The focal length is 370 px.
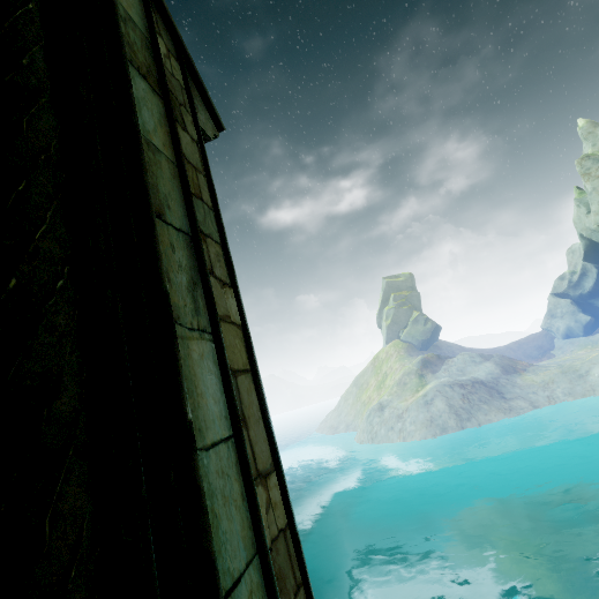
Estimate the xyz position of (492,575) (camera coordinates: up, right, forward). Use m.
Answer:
(-18.11, 12.60, 26.24)

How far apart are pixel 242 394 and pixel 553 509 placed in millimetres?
32238

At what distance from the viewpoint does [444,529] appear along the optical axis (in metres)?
30.4

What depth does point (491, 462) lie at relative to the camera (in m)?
32.9

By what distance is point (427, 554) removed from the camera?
1114 inches

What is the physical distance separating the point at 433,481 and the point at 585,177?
4485 cm

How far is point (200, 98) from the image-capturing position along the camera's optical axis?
10.5 ft

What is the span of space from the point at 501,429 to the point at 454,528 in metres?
11.1

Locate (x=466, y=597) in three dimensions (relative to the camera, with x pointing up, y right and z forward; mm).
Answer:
(-19012, 10617, 25514)

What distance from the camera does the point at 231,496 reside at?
1.54 m

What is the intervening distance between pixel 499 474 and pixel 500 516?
3390 millimetres

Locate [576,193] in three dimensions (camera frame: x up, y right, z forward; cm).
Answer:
(1674, 4289, 5863)

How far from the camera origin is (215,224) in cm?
255

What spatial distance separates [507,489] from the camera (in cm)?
3050

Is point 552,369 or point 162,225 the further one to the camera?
point 552,369

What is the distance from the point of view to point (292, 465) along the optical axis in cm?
6711

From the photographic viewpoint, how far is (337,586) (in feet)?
104

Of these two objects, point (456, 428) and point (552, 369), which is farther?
point (552, 369)

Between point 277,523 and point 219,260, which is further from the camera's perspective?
point 219,260

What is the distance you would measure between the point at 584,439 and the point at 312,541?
26367 millimetres

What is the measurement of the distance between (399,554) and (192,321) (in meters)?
35.0

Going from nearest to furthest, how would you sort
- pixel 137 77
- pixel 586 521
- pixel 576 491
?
pixel 137 77
pixel 586 521
pixel 576 491

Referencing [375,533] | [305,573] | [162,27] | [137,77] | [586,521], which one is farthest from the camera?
[375,533]
